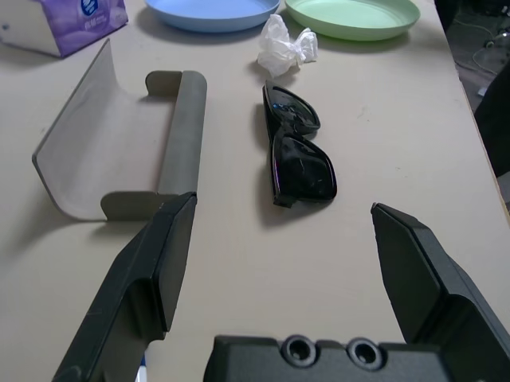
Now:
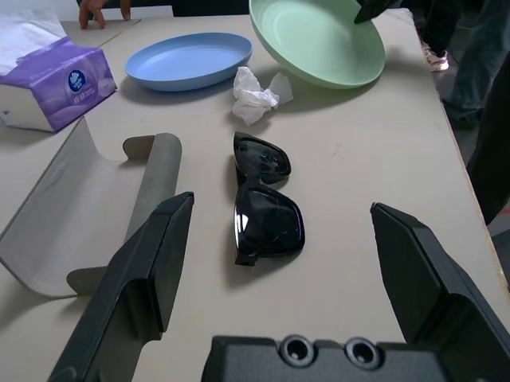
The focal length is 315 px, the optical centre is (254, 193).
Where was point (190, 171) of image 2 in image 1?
[216, 114]
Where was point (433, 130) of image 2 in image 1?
[454, 104]
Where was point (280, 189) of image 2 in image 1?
[311, 140]
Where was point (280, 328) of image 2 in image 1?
[316, 267]
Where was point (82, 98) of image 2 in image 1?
[93, 24]
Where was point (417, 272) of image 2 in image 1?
on the gripper
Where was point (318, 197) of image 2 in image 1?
[346, 153]
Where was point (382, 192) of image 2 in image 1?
[408, 156]
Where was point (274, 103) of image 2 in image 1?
[303, 57]
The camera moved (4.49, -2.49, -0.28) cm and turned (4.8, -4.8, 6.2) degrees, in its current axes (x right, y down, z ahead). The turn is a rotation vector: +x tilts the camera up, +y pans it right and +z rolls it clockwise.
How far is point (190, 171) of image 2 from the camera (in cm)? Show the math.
Match in image 1: (216, 114)
Lens distortion: small
Without the rotation = (216, 114) rotated by (-4.8, 4.8, -6.2) degrees = (236, 145)
Parallax in x = 236 - 190 = 46 px
Pixels from centre = 236 - 254 = -18 px
Depth = (focal length * move right - pixels from centre * move ahead) / parallax = (315 * 4.49 - (-18) * (-0.28)) / 46 = (1414.35 - 5.04) / 46 = 1409.31 / 46 = 30.6 cm
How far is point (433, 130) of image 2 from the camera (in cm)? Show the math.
Match in image 1: (454, 104)
Lens distortion: small
Without the rotation = (454, 104) rotated by (-4.8, 4.8, -6.2) degrees = (478, 105)
Parallax in x = 478 - 433 = 45 px
Pixels from centre = 478 - 254 = 224 px
Depth = (focal length * move right - pixels from centre * move ahead) / parallax = (315 * 4.49 - 224 * (-0.28)) / 45 = (1414.35 - (-62.72)) / 45 = 1477.07 / 45 = 32.8 cm
